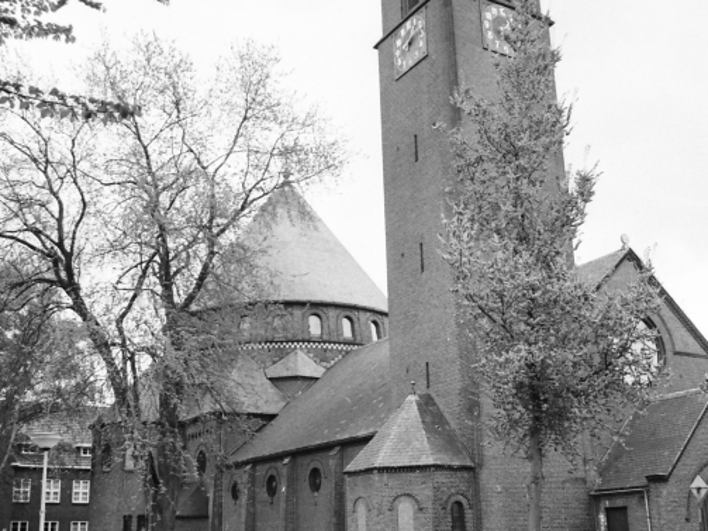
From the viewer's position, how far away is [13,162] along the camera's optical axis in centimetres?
2332

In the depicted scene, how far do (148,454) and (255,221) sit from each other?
25.3 ft

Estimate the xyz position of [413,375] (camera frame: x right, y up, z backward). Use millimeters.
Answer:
(1850, -3446, -25610)

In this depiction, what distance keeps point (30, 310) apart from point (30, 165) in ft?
14.2

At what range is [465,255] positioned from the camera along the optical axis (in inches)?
660

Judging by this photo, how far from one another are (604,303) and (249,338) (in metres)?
19.1

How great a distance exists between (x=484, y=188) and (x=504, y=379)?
4087 millimetres

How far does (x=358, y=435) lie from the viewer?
26.0 meters

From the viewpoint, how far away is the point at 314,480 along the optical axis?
28.8m

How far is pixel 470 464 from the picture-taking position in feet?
73.9

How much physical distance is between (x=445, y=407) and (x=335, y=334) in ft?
55.0

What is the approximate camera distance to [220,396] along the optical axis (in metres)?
23.4

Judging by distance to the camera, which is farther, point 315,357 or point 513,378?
point 315,357

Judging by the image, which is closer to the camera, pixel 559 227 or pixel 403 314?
pixel 559 227

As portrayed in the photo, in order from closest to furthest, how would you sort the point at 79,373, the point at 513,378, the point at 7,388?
the point at 513,378 → the point at 79,373 → the point at 7,388

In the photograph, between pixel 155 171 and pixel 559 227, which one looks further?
pixel 155 171

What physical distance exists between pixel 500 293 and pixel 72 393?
12725mm

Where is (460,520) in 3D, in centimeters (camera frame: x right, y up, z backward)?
(290, -691, -2208)

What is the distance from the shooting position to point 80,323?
22.2 metres

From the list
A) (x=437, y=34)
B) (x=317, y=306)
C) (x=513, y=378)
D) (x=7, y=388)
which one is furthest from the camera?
(x=317, y=306)

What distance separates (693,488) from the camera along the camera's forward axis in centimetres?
2209

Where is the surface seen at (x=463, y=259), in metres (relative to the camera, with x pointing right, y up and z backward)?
(2.23, 0.11, -16.74)

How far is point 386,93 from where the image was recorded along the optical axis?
28289 millimetres
